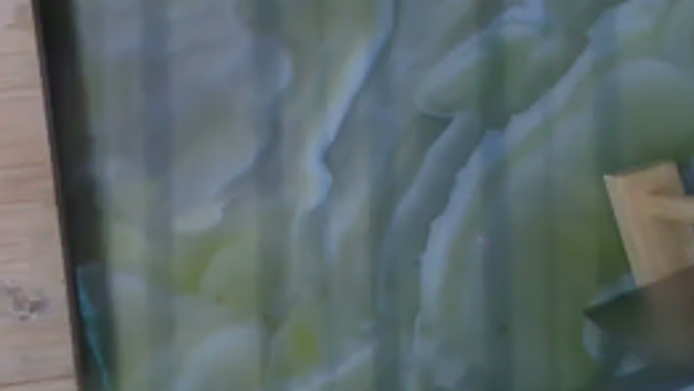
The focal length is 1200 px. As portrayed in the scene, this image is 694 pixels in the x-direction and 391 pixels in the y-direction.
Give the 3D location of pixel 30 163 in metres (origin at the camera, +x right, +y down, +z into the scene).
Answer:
(-0.106, -0.010, 0.397)

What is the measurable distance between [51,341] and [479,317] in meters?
0.150

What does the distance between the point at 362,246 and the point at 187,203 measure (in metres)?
0.064

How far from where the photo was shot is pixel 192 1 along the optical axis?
0.415 m

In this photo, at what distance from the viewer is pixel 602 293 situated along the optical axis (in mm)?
448

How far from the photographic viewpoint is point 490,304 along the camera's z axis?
443 millimetres

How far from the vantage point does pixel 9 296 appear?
0.400m

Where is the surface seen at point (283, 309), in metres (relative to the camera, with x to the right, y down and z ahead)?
(-0.023, 0.040, 0.431)

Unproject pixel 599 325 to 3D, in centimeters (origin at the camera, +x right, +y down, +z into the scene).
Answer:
(8.7, 4.5, 44.8)

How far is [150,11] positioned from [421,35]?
9.6 centimetres

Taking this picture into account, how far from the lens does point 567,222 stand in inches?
17.49

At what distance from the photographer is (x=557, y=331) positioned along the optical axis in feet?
1.466

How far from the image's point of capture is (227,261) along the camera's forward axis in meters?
0.426

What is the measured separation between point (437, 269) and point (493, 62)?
0.076 metres

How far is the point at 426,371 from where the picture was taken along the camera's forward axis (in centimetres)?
44.1

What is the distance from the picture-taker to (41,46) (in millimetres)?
399

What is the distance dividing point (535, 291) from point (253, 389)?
0.345 feet

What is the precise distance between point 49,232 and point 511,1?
0.594 ft
